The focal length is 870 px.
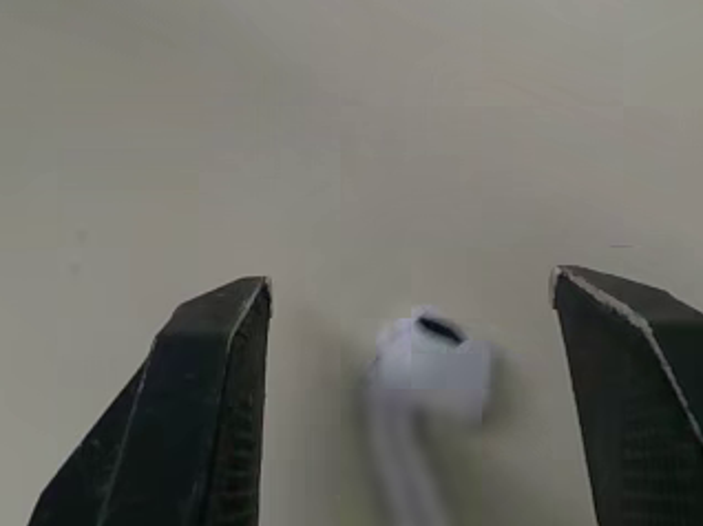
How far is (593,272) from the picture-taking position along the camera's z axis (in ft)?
0.32

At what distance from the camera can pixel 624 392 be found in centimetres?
7.9

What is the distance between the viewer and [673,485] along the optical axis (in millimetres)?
68

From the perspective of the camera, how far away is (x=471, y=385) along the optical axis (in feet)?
0.40

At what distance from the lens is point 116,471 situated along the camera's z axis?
0.213 feet

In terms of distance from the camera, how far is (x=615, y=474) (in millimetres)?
81

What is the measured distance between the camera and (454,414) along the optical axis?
0.389ft

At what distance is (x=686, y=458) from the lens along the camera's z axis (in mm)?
66

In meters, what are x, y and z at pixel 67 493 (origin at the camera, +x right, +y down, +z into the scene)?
(-0.021, 0.017, 0.065)

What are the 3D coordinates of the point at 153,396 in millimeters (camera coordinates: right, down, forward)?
(-16, 11, 70)

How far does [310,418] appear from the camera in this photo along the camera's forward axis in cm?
12.0
